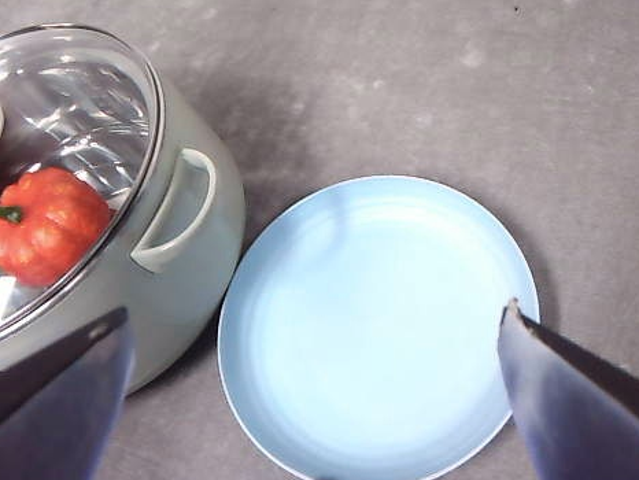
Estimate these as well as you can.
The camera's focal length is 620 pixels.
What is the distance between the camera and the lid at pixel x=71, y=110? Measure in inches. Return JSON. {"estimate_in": 18.1}
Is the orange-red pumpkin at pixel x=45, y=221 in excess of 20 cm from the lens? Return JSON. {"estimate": true}
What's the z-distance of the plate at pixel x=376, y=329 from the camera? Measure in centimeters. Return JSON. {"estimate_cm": 39.9}
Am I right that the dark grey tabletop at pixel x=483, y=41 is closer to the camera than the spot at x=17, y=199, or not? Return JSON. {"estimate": false}
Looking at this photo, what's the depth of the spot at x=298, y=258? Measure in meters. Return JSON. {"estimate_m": 0.438}
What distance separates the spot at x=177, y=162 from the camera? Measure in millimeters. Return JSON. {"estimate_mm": 358}
